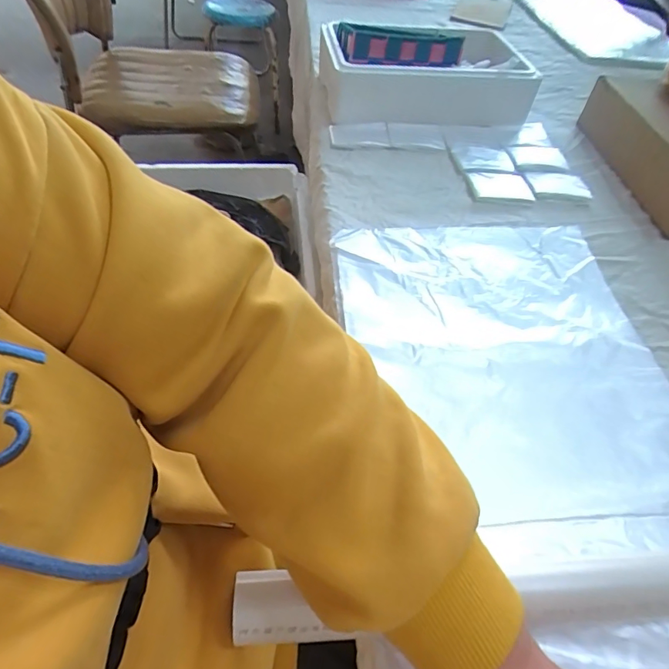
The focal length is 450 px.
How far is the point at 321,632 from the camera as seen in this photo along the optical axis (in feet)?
0.858

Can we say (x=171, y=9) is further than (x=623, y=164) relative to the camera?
Yes

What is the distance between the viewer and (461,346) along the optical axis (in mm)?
438

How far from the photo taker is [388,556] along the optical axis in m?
0.201

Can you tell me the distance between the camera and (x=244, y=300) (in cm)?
21.8

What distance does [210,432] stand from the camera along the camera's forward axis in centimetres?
22.3

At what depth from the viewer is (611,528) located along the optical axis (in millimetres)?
336

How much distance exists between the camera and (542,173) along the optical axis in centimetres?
64.1

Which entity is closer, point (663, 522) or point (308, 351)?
point (308, 351)

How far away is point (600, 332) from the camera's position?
17.94 inches

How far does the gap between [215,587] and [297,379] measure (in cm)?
16.4

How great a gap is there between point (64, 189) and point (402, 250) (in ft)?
1.257

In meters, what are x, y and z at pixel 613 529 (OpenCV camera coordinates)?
(0.208, 0.146, 0.335)

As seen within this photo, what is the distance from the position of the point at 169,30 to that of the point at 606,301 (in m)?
2.477

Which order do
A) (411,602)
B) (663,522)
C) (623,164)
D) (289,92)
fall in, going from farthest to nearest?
1. (289,92)
2. (623,164)
3. (663,522)
4. (411,602)

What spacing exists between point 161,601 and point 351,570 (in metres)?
0.137

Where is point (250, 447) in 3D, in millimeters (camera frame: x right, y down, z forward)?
(-41, 55, 216)

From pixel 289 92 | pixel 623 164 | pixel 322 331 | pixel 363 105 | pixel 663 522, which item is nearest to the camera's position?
pixel 322 331

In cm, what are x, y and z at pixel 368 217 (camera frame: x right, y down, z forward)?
(4.4, -15.0, 57.5)

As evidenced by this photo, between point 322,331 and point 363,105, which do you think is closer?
point 322,331

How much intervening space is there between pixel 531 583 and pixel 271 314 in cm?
24.0

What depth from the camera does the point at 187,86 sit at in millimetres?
1138

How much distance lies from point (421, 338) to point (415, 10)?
109.2 centimetres
